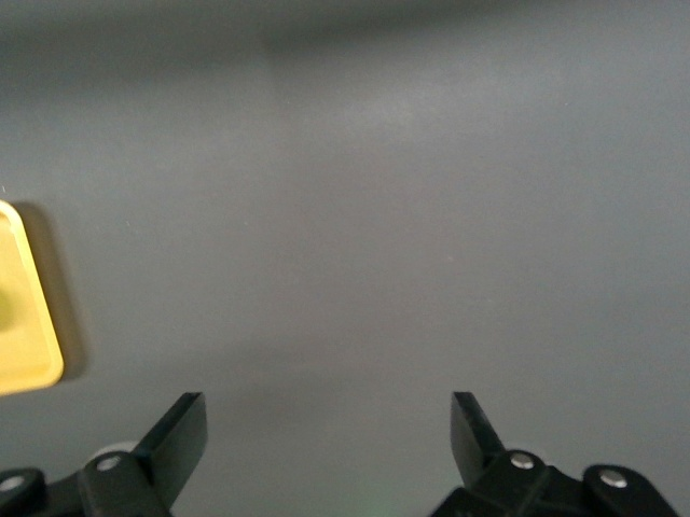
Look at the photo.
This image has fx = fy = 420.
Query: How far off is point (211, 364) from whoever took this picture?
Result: 60.9 cm.
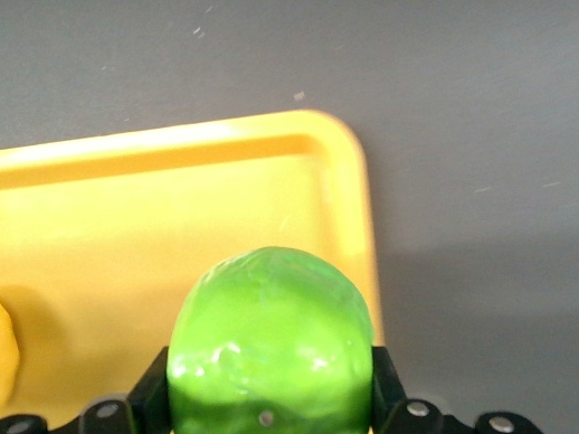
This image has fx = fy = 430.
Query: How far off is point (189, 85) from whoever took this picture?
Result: 28.6 cm.
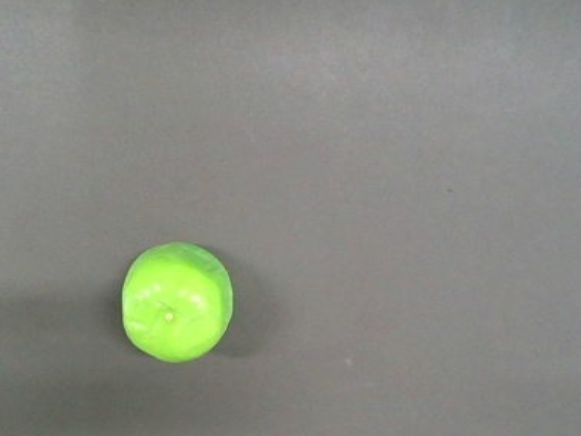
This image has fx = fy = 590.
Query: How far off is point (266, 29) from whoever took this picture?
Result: 40.7 cm.
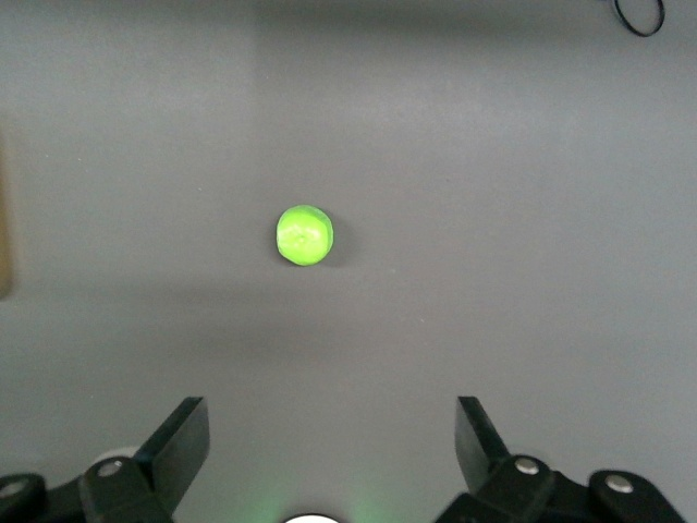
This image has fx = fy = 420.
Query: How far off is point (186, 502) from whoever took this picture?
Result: 68.2 cm.
